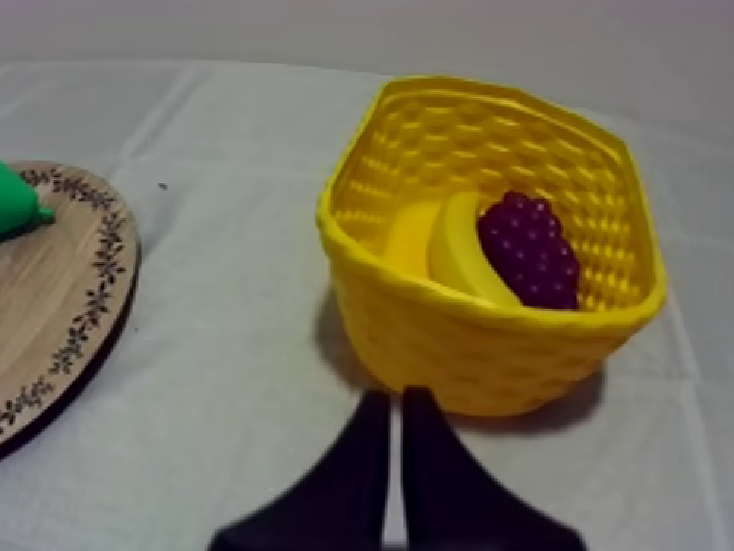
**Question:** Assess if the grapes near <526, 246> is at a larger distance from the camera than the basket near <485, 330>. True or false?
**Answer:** true

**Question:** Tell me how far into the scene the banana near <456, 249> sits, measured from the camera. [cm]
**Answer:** 36.0 cm

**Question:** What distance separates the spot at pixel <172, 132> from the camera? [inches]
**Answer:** 19.6 in

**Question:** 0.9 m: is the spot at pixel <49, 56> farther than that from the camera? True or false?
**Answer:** false

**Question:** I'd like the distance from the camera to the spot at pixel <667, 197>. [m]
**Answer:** 0.501 m

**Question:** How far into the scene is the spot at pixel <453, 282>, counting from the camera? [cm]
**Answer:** 35.0 cm

